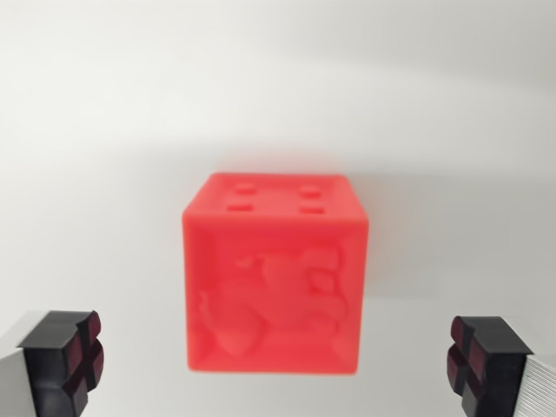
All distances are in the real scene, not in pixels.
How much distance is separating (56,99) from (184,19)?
0.06 meters

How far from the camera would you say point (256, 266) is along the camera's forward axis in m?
0.13

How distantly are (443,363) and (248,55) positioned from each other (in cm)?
15.6

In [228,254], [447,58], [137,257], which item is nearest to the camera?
[228,254]

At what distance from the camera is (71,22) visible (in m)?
0.16

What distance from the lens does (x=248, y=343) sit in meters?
0.14

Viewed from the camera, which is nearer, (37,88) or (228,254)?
(228,254)

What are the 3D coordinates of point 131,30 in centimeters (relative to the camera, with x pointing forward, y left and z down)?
(15.9, 5.5, -6.4)

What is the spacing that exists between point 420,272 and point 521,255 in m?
0.04

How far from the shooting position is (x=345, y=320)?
0.14 m

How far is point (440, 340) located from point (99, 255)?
0.15 metres

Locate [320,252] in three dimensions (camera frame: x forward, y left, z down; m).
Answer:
(0.130, -0.010, 0.013)

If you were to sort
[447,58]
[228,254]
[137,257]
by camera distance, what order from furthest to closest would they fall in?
1. [137,257]
2. [447,58]
3. [228,254]

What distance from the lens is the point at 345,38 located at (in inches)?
6.29

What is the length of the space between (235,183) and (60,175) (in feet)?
0.24

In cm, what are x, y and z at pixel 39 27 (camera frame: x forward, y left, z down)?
(15.9, 8.8, -6.6)

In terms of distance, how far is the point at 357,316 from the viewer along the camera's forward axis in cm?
13.5

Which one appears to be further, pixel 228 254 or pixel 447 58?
pixel 447 58

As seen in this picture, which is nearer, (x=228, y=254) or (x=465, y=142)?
(x=228, y=254)

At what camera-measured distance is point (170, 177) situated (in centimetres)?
17.5

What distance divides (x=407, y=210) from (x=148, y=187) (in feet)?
0.34

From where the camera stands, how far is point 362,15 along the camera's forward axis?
158 millimetres

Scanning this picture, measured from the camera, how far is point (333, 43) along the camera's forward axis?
160 millimetres
